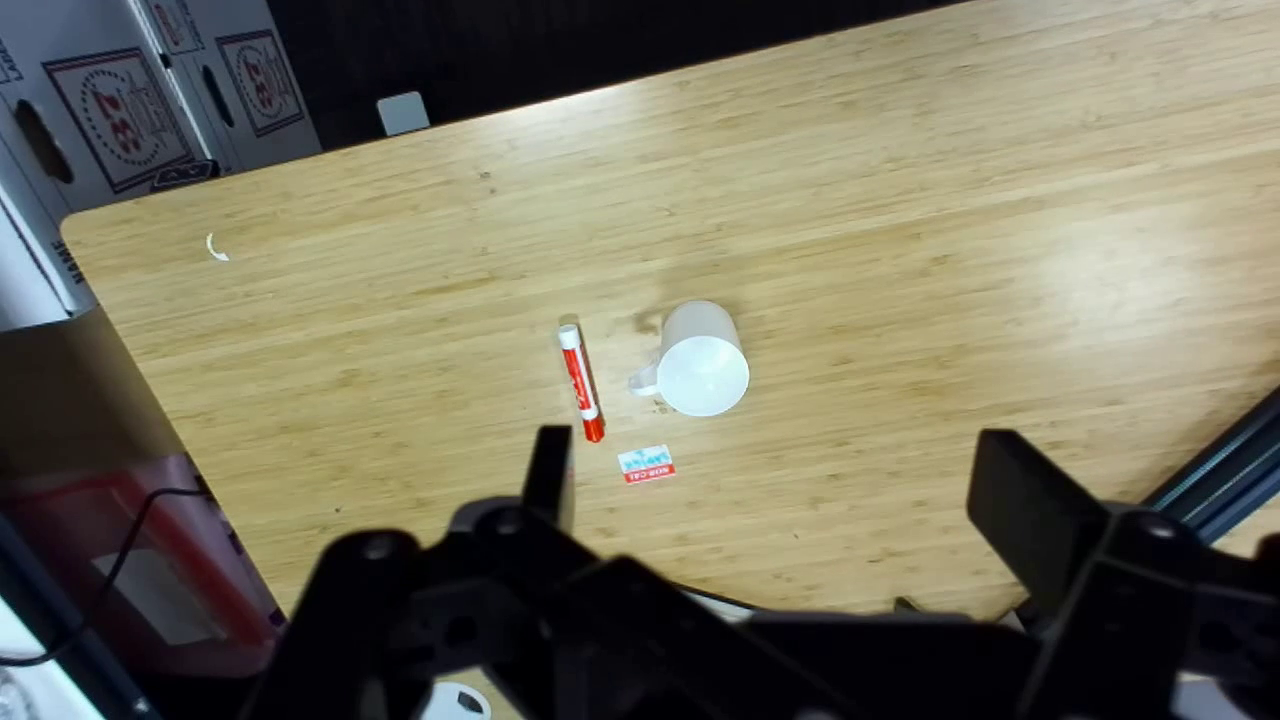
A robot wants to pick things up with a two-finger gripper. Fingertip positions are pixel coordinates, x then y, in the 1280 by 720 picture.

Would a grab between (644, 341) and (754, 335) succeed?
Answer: Yes

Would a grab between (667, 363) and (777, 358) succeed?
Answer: No

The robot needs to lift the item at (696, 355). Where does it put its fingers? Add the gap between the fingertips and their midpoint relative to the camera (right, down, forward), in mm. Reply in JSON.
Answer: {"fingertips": [[645, 363], [754, 357]], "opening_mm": 90, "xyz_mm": [49, -2, 604]}

